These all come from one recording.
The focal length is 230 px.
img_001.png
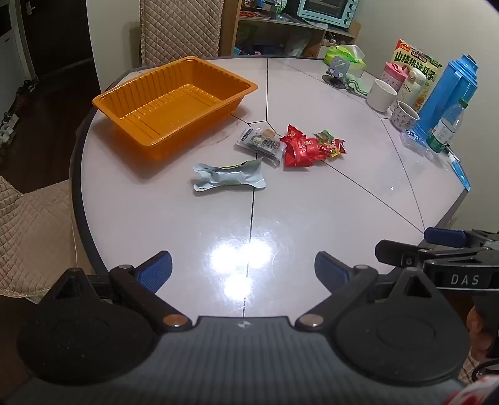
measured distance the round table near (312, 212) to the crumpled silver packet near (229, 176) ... 146 mm
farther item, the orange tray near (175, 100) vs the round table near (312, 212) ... The orange tray
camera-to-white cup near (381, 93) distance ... 573 mm
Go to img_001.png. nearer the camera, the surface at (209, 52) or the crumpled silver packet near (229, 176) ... The crumpled silver packet near (229, 176)
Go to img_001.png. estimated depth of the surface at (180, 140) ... 392 mm
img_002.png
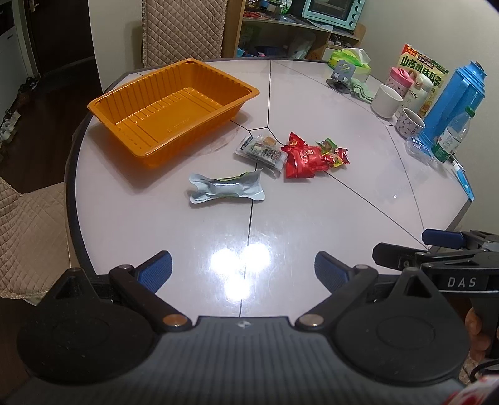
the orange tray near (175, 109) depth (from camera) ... 459 mm
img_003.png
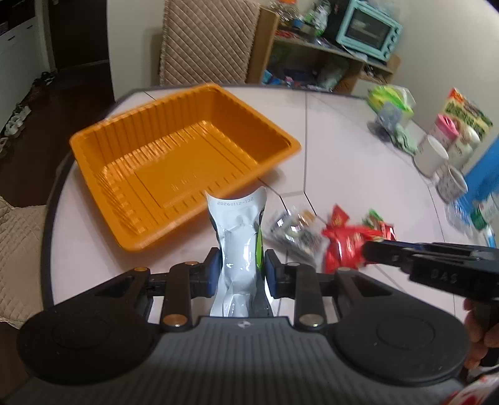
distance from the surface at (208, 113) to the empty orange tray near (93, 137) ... 215 mm
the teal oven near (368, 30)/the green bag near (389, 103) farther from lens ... The teal oven
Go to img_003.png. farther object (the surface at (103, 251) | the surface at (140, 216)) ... The surface at (140, 216)
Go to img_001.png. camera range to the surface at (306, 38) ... 1201 mm
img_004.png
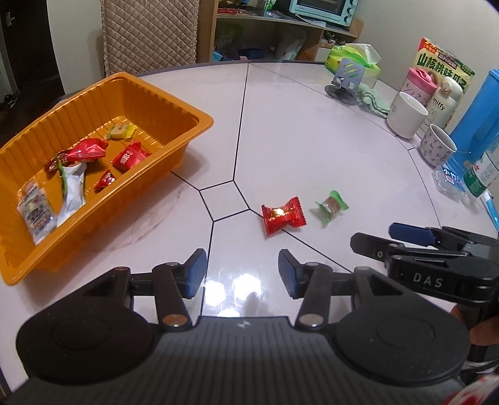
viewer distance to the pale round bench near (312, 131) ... 379 mm
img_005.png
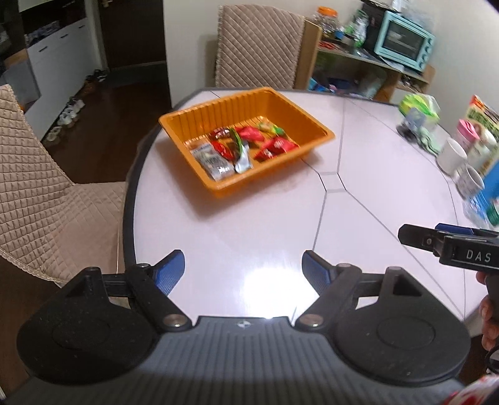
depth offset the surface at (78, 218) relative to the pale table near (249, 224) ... 321 mm
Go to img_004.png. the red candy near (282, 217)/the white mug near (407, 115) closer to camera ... The red candy
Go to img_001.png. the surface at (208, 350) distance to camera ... 48 mm
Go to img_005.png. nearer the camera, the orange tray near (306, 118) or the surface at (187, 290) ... The surface at (187, 290)
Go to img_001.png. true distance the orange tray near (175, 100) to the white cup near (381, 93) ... 596 mm
